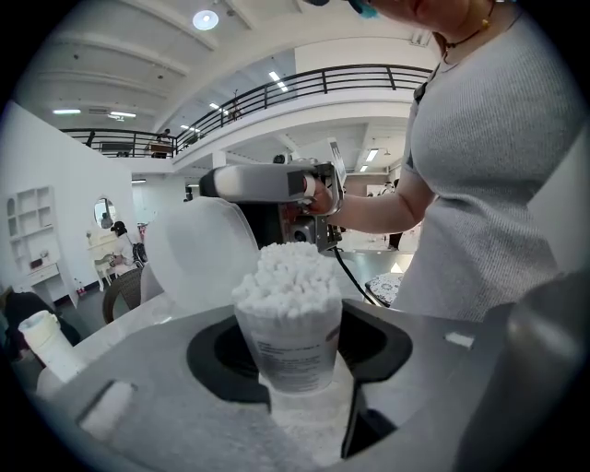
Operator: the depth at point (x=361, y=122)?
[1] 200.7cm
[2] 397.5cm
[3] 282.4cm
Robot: [1] 200.7cm
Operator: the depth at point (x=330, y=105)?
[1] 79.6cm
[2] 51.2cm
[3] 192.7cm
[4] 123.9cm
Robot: [3] 192.7cm
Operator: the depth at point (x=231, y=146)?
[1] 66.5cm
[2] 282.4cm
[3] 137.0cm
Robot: [2] 282.4cm
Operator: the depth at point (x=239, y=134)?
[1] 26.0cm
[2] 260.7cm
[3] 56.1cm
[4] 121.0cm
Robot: [2] 260.7cm
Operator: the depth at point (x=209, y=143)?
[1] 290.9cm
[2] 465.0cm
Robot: [1] 290.9cm
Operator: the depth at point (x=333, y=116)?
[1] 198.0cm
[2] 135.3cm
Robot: [1] 198.0cm
